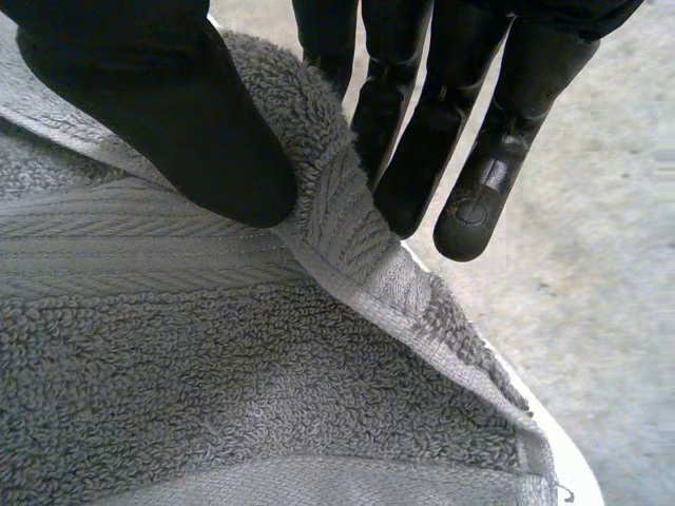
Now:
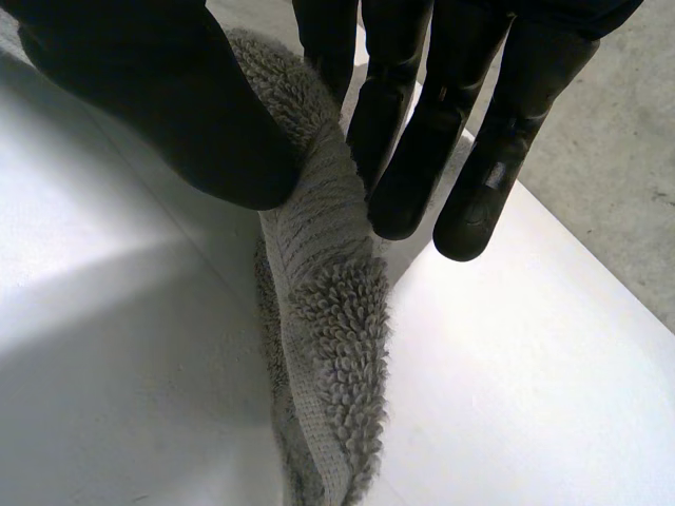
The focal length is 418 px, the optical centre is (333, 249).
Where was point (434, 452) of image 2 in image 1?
out of view
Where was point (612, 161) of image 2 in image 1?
[503, 249]
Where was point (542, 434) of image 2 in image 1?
out of view
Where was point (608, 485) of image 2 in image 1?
out of view
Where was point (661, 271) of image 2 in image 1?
[544, 358]
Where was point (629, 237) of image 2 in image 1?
[516, 323]
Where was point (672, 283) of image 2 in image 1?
[553, 369]
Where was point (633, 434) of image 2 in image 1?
out of view
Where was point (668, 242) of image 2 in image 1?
[550, 331]
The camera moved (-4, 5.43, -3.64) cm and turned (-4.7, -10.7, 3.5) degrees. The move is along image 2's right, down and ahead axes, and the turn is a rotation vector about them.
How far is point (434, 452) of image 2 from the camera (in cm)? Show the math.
Same point in image 1: out of view, so can't triangulate
Estimated depth: about 28.7 cm
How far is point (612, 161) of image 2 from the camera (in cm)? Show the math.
Same point in image 1: (503, 249)
Lens distortion: small
Without the rotation = (503, 249) rotated by (4.7, 10.7, -3.5) degrees = (602, 199)
Parallax in y = 199 - 161 = 38 px
Pixels from centre = 199 - 249 = -50 px
Depth = (focal length * move down - pixels from centre * move ahead) / parallax = (418 * 5.43 - (-50) * (-3.64)) / 38 = (2269.74 - 182) / 38 = 2087.74 / 38 = 54.9 cm
